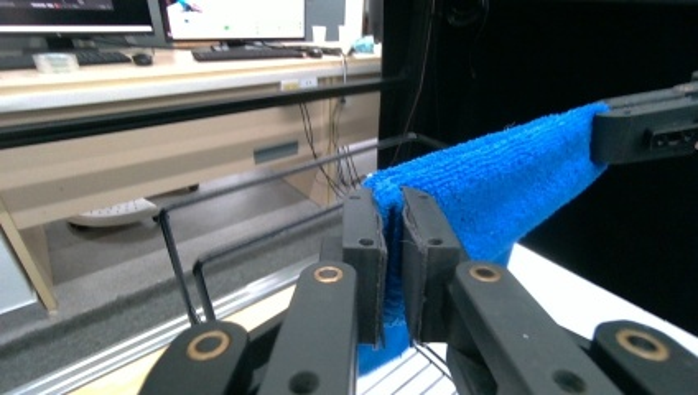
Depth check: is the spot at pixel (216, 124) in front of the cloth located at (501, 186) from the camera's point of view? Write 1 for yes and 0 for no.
0

